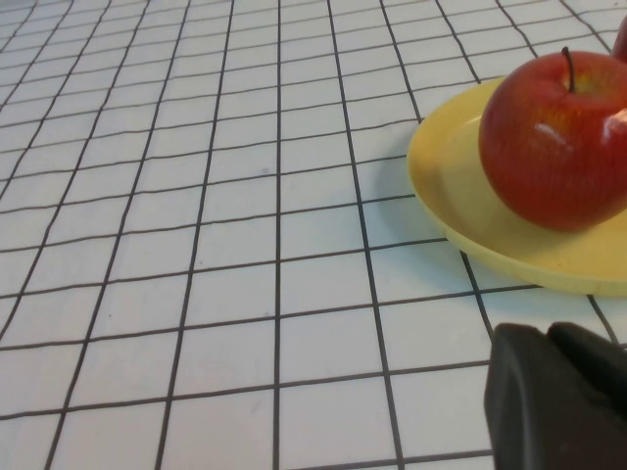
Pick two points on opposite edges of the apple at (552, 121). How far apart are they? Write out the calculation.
True size ≈ 8.1 cm
Opposite edges: (552, 54), (552, 229)
Size in pixels = 229 - 54 = 175 px
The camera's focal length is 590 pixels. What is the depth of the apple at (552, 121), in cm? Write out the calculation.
Depth = focal length × true size / size in pixels = 590 × 8.1 / 175 = 27.3 cm
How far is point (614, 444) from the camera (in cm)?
7.3
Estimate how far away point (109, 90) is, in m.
0.513
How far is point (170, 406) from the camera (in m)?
0.268
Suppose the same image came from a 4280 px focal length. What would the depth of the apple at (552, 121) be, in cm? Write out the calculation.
Depth = focal length × true size / size in pixels = 4280 × 8.1 / 175 = 198.1 cm
